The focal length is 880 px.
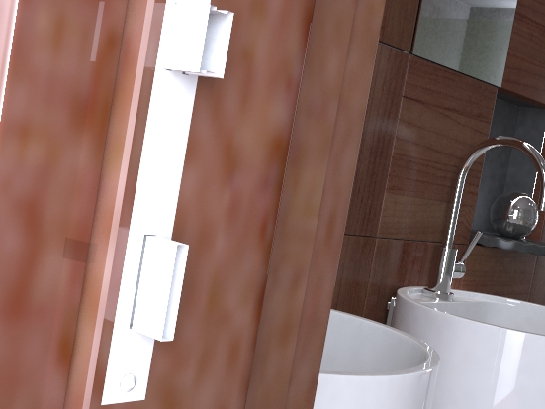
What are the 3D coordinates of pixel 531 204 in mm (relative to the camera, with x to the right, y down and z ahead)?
(540, 0, 1795)

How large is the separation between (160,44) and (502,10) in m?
1.55

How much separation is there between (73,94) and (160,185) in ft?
0.11

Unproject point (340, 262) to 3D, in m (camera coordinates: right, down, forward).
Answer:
(0.11, 0.10, 1.44)

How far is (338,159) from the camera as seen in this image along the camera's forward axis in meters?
0.35

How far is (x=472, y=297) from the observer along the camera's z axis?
1.67 meters

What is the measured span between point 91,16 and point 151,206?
2.0 inches

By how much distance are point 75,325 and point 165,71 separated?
0.24ft

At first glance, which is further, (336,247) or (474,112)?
(474,112)

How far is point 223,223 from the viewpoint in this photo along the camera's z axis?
262mm

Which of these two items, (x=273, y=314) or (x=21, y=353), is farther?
(x=273, y=314)

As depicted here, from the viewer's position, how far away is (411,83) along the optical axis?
4.94 ft

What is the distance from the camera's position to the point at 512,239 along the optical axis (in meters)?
1.81

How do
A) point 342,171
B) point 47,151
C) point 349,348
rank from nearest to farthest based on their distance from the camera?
point 47,151
point 342,171
point 349,348

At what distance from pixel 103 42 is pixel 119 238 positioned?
0.17 feet

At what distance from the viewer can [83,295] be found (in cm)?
24

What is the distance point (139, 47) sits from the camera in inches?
9.2

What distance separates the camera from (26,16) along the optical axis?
22cm

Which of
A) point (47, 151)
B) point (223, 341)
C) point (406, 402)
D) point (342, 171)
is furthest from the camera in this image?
point (406, 402)

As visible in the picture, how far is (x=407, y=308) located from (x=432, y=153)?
0.32 m

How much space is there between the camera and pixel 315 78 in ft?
1.06

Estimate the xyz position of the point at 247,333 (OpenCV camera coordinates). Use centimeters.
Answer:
(-1, 4, 28)

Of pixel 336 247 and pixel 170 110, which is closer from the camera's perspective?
pixel 170 110
